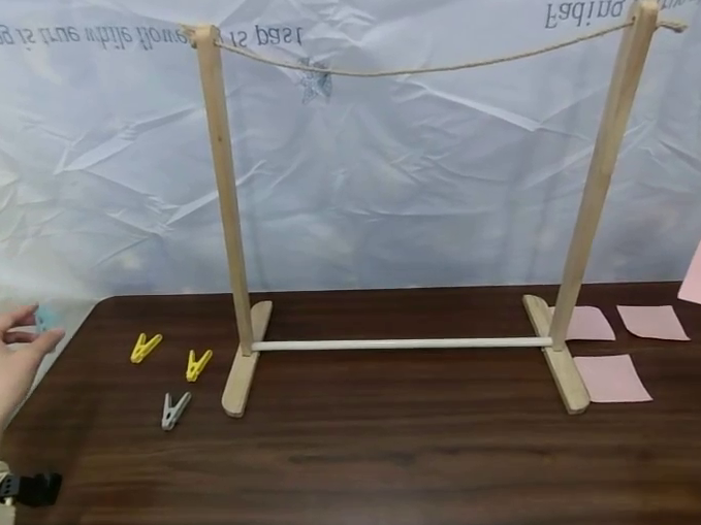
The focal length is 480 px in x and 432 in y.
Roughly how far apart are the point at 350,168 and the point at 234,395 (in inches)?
13.85

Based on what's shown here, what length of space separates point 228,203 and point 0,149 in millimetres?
309

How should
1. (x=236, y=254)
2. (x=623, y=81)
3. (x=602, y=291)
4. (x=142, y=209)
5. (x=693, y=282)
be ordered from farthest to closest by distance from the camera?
(x=602, y=291)
(x=142, y=209)
(x=236, y=254)
(x=693, y=282)
(x=623, y=81)

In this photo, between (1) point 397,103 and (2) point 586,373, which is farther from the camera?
(2) point 586,373

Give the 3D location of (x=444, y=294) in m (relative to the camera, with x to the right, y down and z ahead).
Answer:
(0.160, 0.061, 0.809)

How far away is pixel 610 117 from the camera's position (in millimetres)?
420

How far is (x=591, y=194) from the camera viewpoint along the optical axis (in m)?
0.475

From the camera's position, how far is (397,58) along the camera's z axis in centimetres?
48.0

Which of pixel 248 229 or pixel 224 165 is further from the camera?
pixel 248 229

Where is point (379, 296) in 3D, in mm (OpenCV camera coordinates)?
(49, 63, 803)

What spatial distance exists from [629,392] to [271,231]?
0.514m

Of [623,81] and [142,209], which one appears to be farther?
[142,209]

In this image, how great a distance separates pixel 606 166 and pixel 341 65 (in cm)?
28.2

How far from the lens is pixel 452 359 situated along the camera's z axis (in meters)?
0.657

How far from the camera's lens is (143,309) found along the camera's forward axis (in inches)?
32.97

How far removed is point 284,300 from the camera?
0.797 m

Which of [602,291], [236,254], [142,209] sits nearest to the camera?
[236,254]

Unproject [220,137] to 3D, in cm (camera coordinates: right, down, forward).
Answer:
(-12.5, -13.3, 46.0)

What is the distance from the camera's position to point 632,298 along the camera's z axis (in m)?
0.733

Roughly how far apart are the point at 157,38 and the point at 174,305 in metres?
0.515

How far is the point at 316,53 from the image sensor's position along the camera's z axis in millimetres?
473

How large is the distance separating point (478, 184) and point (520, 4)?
224 mm

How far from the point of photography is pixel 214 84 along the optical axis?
429 mm
